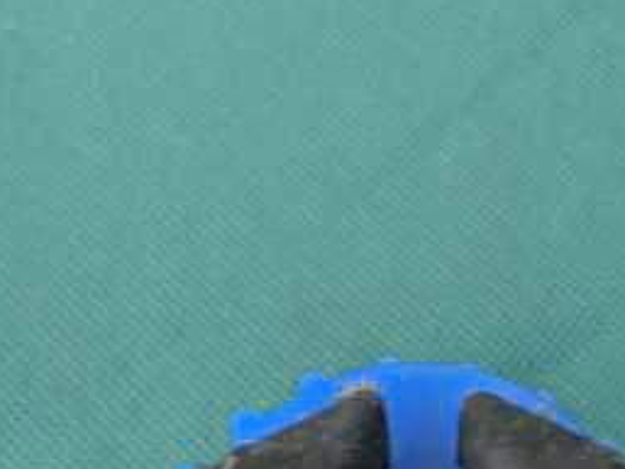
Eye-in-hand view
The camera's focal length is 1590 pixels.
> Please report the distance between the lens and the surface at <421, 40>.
Around 24.3 cm
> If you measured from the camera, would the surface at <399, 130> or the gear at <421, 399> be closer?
The gear at <421, 399>
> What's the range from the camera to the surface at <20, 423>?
Around 21.4 cm
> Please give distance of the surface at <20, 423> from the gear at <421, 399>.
Around 6.2 cm
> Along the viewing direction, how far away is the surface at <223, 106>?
Around 23.7 cm
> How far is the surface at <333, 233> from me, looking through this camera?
Around 22.8 cm
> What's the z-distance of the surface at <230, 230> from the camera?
Around 22.7 cm
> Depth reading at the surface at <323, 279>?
Around 22.4 cm
